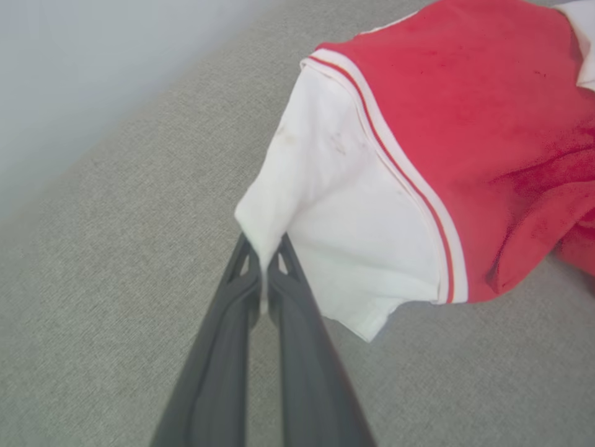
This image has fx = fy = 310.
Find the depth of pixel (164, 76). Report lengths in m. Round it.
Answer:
0.47
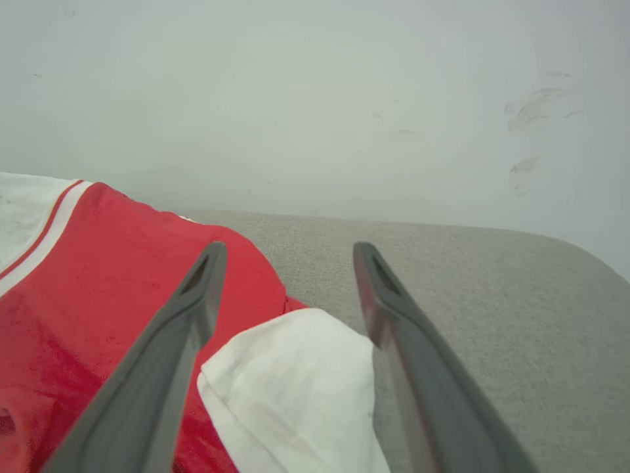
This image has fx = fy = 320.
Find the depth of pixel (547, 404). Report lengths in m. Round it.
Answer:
0.22
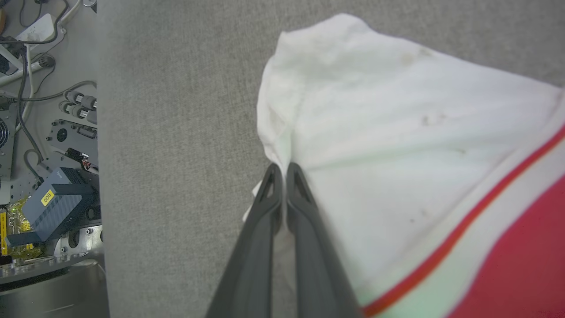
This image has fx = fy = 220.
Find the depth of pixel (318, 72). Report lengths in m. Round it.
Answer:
0.10
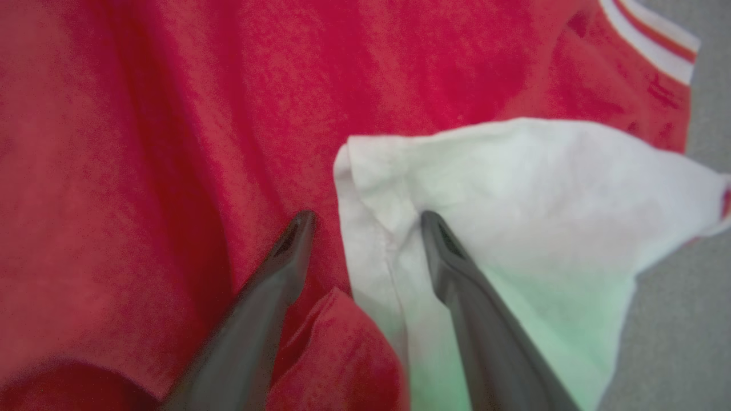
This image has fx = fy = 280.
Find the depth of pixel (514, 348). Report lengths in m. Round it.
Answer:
0.06
